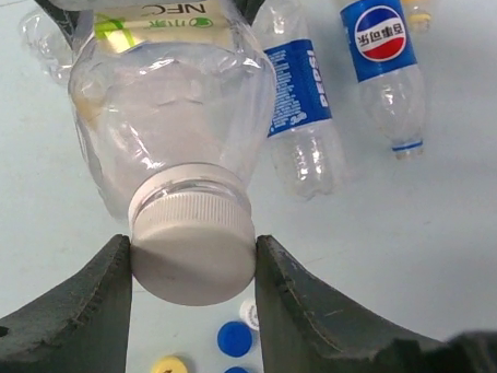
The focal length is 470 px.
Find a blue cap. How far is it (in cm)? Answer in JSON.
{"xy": [235, 337], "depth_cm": 42.2}
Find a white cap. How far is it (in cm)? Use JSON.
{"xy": [193, 233], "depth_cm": 13.6}
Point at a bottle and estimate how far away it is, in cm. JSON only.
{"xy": [170, 74], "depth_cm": 16.0}
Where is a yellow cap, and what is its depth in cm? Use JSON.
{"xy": [167, 372], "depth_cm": 39.6}
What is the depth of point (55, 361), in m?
0.064
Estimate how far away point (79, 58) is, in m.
0.176
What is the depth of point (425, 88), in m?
0.534
